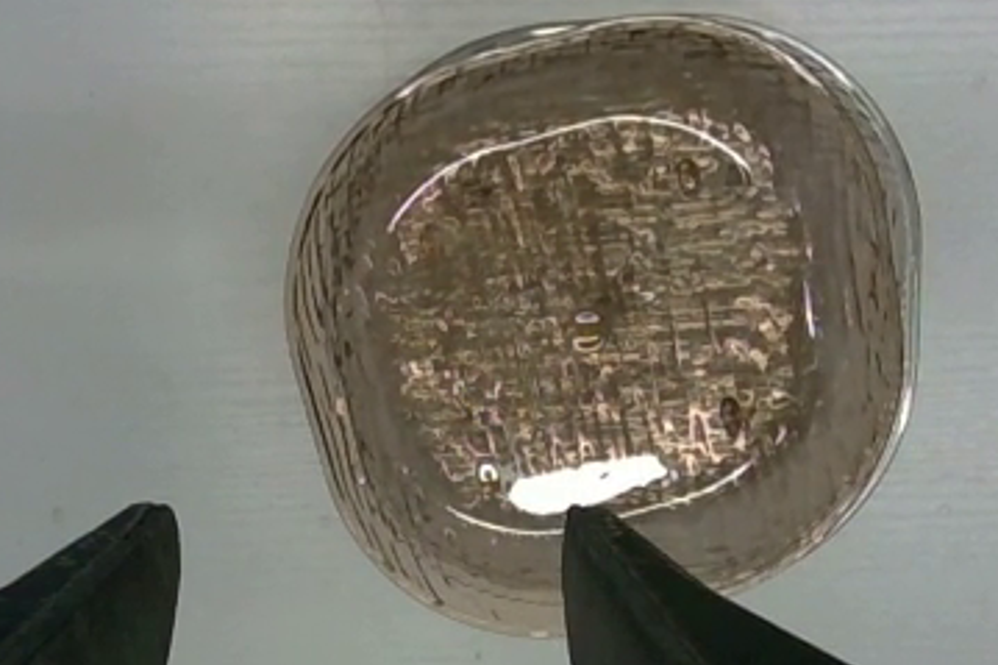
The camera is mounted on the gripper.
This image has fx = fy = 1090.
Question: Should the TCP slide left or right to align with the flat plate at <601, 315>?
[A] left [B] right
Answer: B

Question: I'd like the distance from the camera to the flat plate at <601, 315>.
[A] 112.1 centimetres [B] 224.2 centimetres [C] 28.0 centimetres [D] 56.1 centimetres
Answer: C

